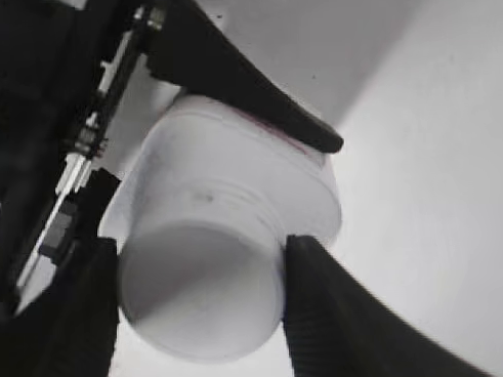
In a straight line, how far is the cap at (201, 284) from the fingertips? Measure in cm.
1.2
